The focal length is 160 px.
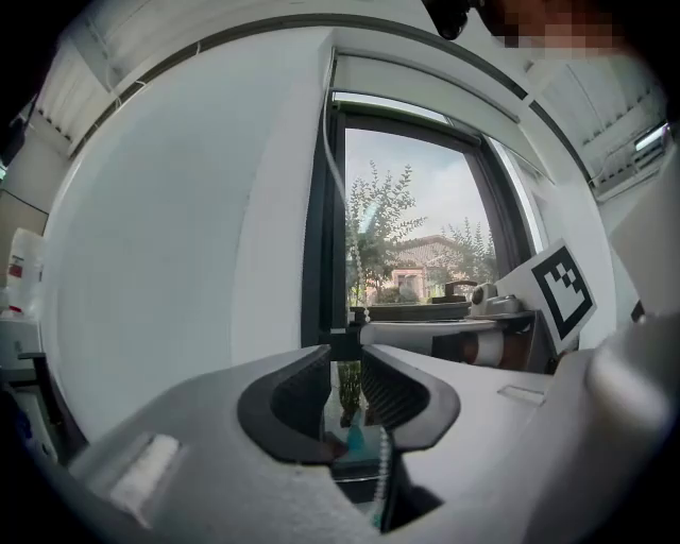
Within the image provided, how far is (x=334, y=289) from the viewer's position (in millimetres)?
344

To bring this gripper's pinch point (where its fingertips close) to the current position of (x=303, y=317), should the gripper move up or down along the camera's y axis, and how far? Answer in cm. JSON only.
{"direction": "down", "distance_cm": 3.5}

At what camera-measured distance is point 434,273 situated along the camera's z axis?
0.427m

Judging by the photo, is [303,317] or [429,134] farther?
[429,134]

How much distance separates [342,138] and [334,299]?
1.636 feet

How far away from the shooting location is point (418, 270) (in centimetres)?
42.6

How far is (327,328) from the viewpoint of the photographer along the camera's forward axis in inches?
13.11

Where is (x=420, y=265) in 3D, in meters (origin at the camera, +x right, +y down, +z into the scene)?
(0.226, -0.014, 0.430)

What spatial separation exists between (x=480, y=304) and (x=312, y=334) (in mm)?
265

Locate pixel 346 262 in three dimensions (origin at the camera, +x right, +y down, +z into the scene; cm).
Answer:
(1.3, -1.6, 37.0)

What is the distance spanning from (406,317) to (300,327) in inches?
9.35

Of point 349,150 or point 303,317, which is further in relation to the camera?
point 349,150

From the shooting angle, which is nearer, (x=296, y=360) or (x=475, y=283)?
(x=296, y=360)

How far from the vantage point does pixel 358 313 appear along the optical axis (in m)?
0.348

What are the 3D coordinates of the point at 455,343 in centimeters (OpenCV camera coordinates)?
(7.7, 5.0, 8.9)

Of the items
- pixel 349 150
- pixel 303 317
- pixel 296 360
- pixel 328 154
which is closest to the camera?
pixel 296 360

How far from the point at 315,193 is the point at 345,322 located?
0.966 feet

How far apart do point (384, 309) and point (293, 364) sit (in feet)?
1.012

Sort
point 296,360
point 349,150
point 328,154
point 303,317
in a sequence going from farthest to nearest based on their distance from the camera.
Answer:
point 349,150
point 328,154
point 303,317
point 296,360

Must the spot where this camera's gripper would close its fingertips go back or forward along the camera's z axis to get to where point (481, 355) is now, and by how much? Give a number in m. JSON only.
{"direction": "back", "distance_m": 0.029}

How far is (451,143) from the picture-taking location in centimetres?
52.2

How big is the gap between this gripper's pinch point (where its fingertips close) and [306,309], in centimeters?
19.9

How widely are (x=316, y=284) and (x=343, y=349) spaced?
0.155m

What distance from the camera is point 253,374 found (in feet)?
0.205

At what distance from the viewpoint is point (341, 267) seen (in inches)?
14.00

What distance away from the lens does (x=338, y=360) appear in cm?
32.3

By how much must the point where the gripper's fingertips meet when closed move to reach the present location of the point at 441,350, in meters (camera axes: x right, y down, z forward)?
(0.059, 0.000, -0.019)
